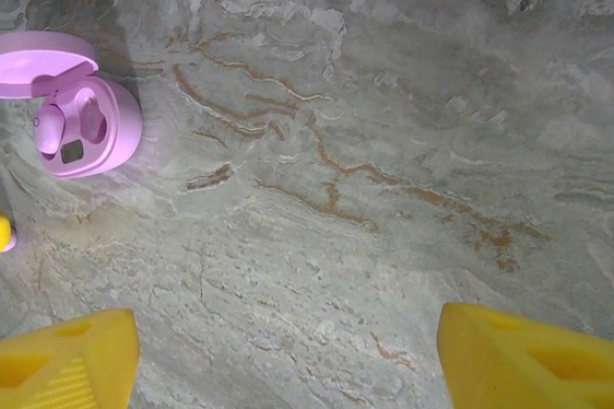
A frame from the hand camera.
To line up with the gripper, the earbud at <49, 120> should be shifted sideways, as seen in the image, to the right.
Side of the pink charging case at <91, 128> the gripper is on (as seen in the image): right
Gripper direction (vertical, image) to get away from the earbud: down.
